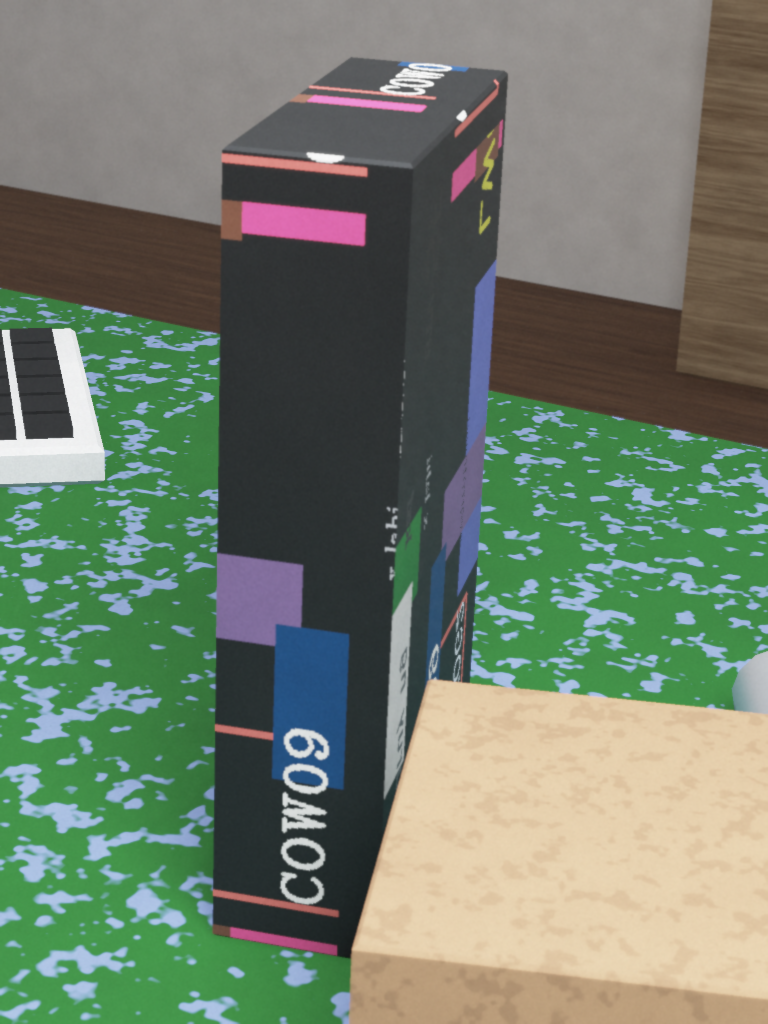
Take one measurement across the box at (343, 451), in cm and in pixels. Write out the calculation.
True size: about 20.3 cm
Endpoints: (312, 951), (368, 59)
Size in pixels = sqrt((368 - 312)^2 + (951 - 59)^2) = 894 px
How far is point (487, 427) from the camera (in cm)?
80.3
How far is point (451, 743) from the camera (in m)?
0.411
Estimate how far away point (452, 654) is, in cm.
53.0
